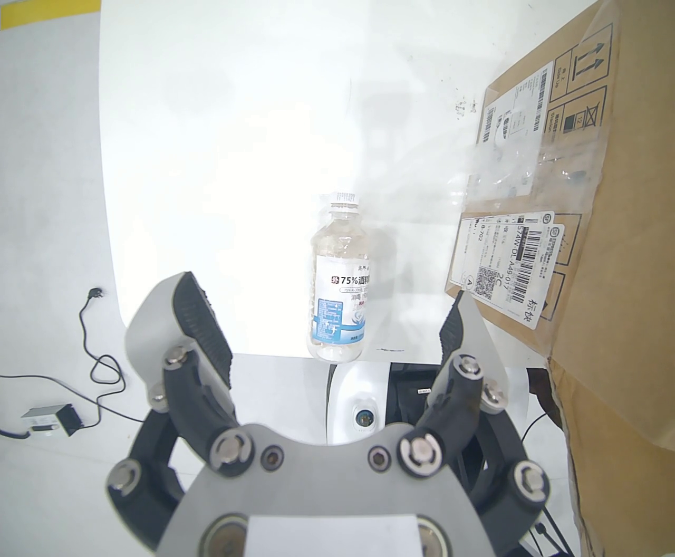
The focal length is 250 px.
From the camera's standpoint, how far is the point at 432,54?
0.253 meters

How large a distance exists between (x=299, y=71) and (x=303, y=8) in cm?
6.2

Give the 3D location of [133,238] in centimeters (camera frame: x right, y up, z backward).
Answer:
(-23.8, 5.3, -29.9)

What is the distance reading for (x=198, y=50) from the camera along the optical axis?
9.83 inches

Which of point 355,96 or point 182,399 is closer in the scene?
point 182,399

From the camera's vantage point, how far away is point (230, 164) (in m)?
0.279

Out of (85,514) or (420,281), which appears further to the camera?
(85,514)

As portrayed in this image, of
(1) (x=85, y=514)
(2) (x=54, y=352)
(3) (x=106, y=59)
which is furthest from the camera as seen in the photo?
(1) (x=85, y=514)

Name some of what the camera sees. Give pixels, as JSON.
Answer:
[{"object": "clear plastic bottle", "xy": [339, 285]}]

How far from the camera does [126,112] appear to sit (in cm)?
26.3

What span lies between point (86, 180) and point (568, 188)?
4.212 feet

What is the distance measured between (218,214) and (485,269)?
290mm

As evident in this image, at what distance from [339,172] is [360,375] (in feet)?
0.989

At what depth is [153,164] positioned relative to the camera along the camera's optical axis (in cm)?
27.8

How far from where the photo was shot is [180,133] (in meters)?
0.270

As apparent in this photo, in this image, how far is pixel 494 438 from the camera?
0.074 m

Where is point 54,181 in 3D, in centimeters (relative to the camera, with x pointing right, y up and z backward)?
(-101.5, 37.2, -85.3)

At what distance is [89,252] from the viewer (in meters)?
0.917
